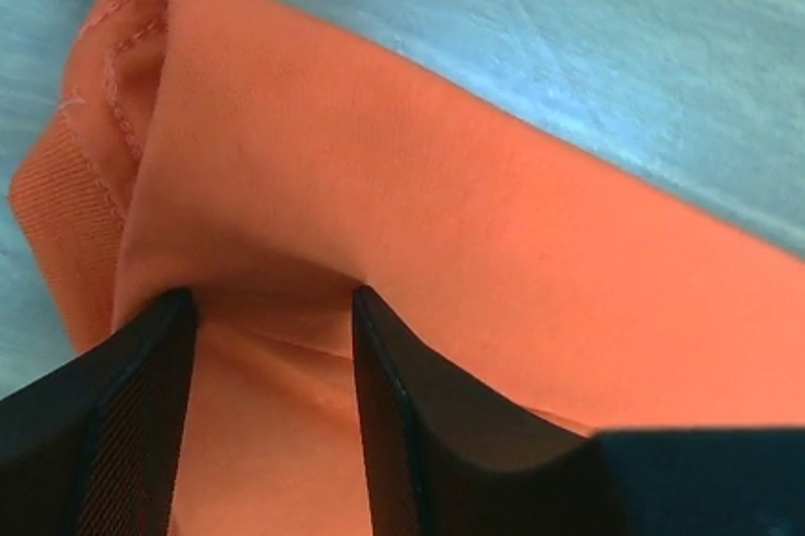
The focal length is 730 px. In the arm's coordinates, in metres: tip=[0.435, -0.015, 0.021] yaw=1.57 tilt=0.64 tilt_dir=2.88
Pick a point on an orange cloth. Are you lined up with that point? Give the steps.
Orange cloth: pixel (238, 149)
Where the gripper would land if lowered vertically: (269, 291)
Error right in the picture ≈ -0.005 m
Error up in the picture ≈ 0.031 m
Picture right, in the arm's axes = (cos(yaw), sin(yaw)) = (cos(1.57), sin(1.57)) = (0.001, 1.000)
Picture up, in the arm's axes = (-sin(yaw), cos(yaw)) = (-1.000, 0.001)
Move = error right × picture right + error up × picture up = -0.005 × (0.001, 1.000) + 0.031 × (-1.000, 0.001) = (-0.031, -0.005) m
New position = tip + move = (0.435, -0.015) + (-0.031, -0.005) = (0.404, -0.020) m
Distance to move = √((-0.031)² + (-0.005)²) = 0.031 m
Lined up (within 0.02 m)? 0.031 ≥ 0.02, so no
